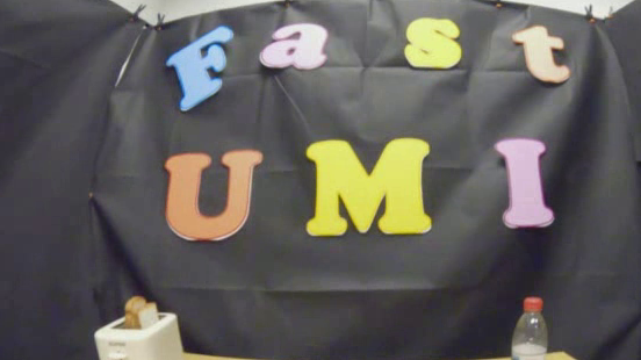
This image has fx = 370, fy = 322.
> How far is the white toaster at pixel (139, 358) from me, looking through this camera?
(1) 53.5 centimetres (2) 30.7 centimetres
1
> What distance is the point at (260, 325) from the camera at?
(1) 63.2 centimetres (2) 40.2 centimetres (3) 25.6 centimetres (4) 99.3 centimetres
4
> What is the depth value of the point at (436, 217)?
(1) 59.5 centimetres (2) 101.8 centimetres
2
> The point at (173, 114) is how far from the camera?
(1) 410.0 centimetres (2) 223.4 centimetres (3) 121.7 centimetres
3
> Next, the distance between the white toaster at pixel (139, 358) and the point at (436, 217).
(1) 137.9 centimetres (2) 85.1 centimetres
2
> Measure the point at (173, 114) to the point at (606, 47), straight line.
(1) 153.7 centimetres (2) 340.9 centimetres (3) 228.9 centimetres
1
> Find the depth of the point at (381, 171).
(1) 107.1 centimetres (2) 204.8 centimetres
1
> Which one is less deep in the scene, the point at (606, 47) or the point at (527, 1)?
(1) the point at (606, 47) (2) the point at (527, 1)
1
